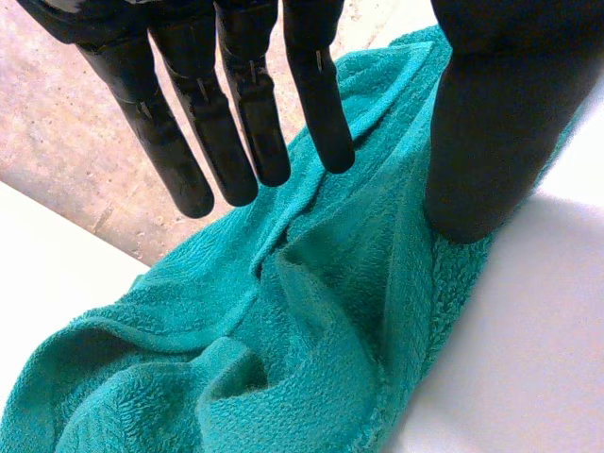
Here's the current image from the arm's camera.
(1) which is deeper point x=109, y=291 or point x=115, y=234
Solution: Point x=115, y=234
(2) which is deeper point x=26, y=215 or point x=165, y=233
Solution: Point x=165, y=233
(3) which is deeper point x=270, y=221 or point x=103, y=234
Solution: Point x=103, y=234
